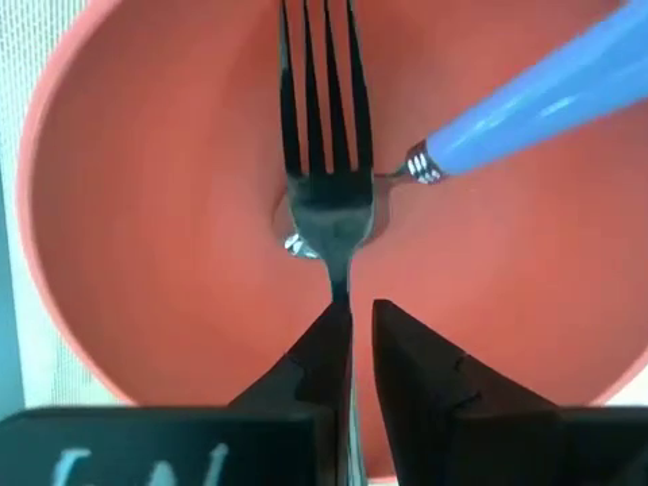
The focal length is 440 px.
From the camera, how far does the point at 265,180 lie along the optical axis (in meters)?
0.155

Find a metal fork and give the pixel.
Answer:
[332, 200]

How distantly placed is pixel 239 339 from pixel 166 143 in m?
0.069

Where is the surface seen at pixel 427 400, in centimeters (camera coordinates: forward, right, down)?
(6.6, 1.6, 2.4)

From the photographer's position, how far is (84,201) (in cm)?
10.3

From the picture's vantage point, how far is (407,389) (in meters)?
0.076

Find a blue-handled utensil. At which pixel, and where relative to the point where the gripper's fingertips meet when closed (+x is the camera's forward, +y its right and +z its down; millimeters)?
[564,88], offset (-32, 33, -48)

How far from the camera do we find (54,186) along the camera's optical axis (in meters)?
0.093

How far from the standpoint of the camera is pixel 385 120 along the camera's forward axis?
0.479ft

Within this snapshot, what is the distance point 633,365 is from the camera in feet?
0.353

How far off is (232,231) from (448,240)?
77mm

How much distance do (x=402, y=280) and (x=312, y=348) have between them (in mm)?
92

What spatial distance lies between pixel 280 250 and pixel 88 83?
0.094 meters

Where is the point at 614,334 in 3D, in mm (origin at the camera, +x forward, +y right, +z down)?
(112, 75, 24)

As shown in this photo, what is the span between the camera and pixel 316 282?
0.558 ft

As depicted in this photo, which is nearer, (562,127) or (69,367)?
(562,127)

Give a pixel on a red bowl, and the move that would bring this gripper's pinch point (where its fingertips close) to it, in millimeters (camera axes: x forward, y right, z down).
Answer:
[131,243], offset (15, -65, -20)

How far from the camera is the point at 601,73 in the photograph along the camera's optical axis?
7.2 centimetres

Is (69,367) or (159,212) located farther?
(69,367)

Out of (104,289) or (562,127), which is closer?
(562,127)
